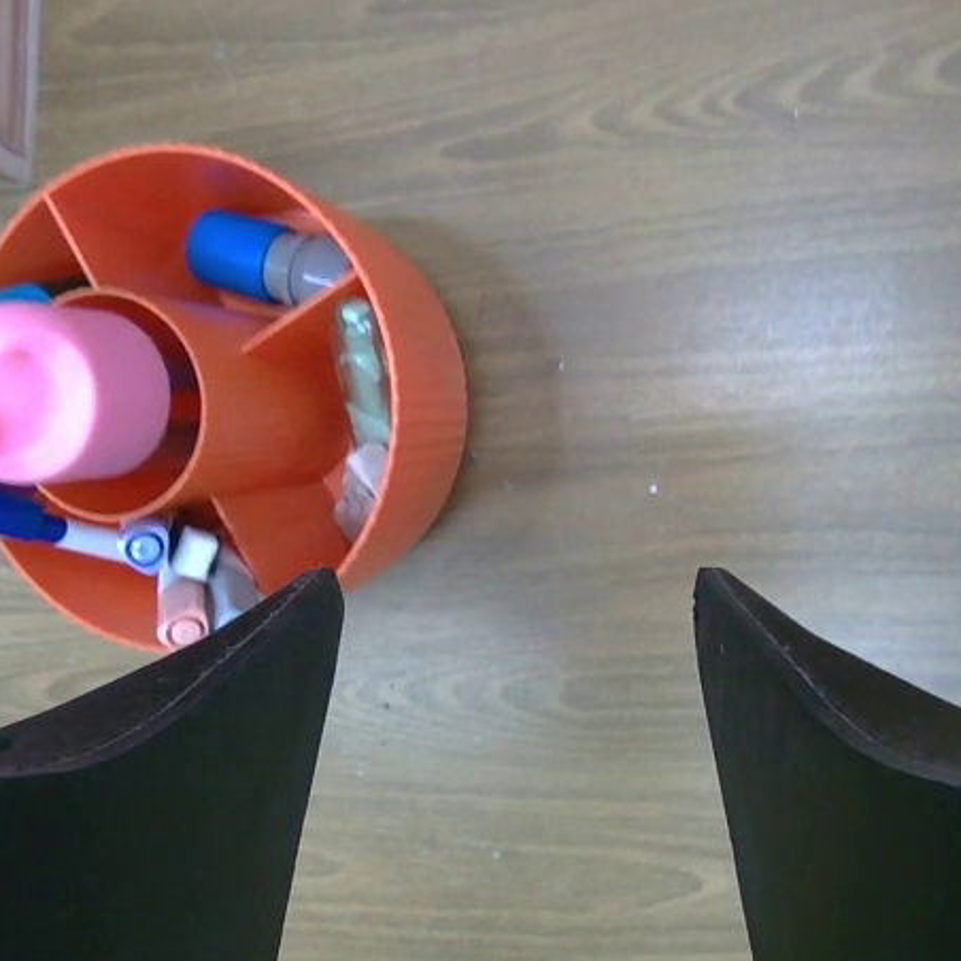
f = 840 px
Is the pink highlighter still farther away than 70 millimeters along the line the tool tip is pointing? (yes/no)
No
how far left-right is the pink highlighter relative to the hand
Left by 106 millimeters
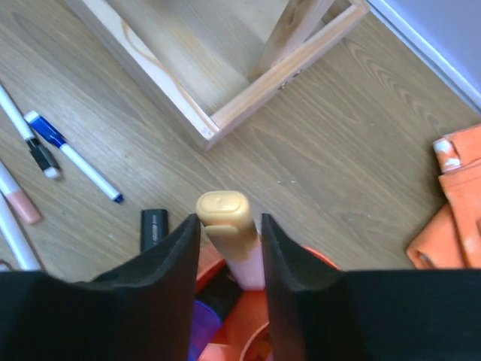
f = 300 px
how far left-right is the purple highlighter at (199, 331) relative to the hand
Left by 20 millimeters
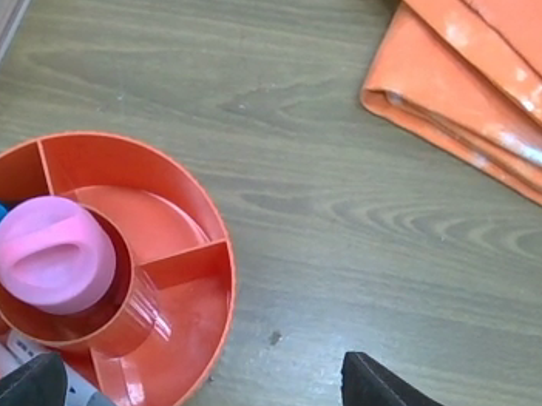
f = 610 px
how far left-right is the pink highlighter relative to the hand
Left by 56 millimeters
